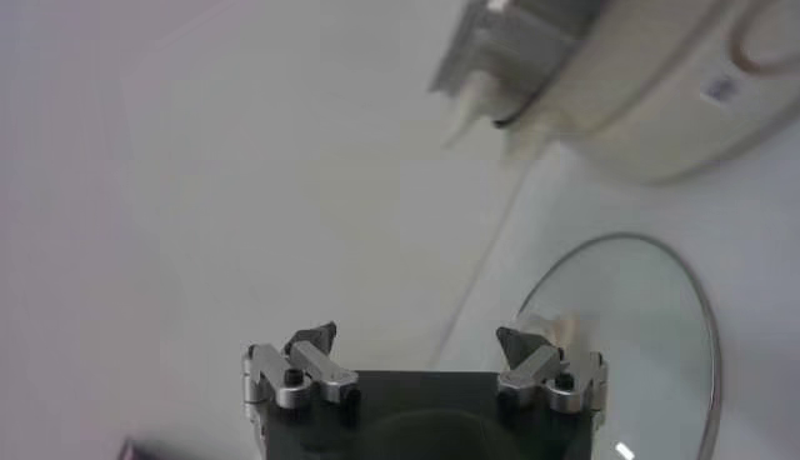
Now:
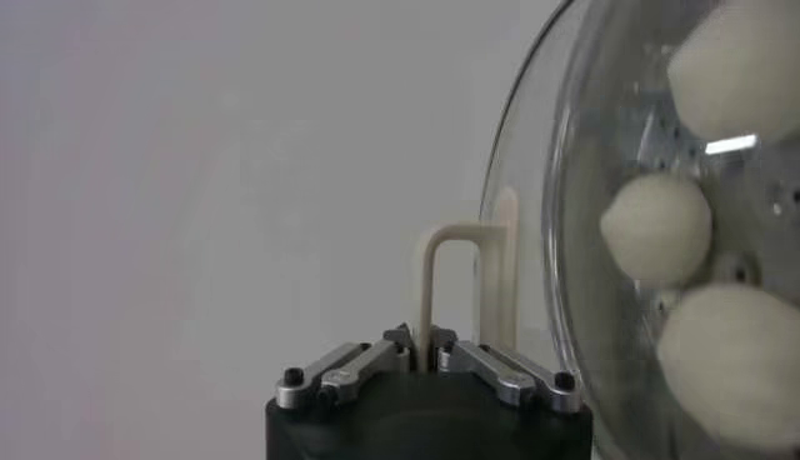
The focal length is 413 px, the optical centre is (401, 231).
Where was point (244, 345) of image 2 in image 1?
[220, 66]
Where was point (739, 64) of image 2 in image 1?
out of view
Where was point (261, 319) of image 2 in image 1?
[241, 50]
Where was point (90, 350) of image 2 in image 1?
[91, 19]
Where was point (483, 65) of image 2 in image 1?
out of view
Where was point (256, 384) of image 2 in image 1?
[220, 101]
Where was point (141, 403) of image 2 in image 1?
[123, 80]
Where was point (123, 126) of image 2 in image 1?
out of view
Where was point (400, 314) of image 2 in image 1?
[350, 87]
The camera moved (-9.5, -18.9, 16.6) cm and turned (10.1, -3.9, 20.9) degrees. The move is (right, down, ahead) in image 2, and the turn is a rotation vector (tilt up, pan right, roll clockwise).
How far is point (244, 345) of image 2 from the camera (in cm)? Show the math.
Match in image 1: (220, 66)
Lens distortion: small
With the camera's turn undone = (220, 66) rotated by (-10.1, 3.9, -20.9) degrees = (227, 212)
Disparity in y = 212 − 345 = -133 px
Pixels from centre = 212 − 231 = -19 px
Depth = (focal length × move down − pixels from centre × move ahead) ÷ disparity = (413 × (-18.9) − (-19) × 16.6) ÷ (-133) = (-7805.7 − (-315.4)) ÷ (-133) = -7490.3 ÷ (-133) = 56.3 cm
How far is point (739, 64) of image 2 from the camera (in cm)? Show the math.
Match in image 1: out of view, so can't triangulate
Depth by eye ≈ 18.7 cm
